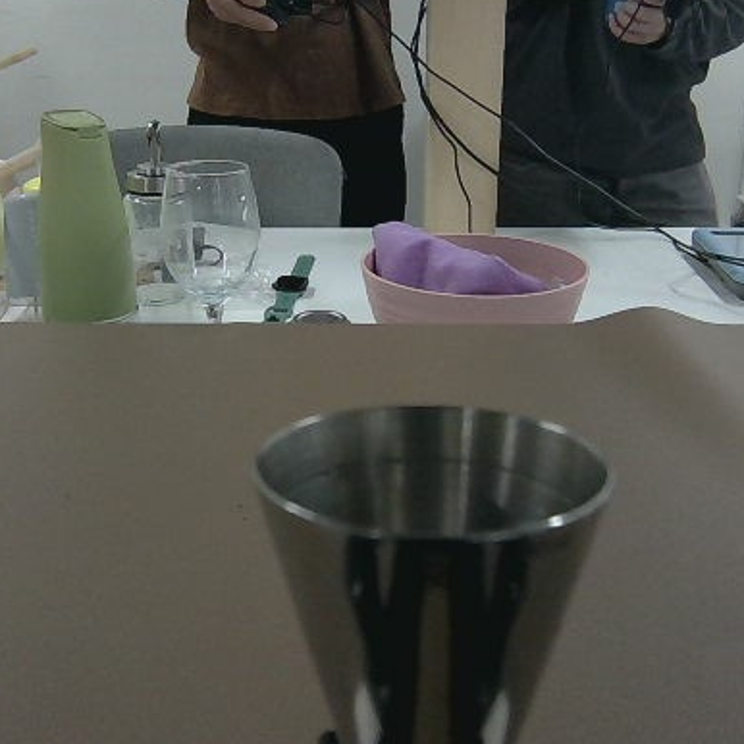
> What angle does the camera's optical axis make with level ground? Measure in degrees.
24 deg
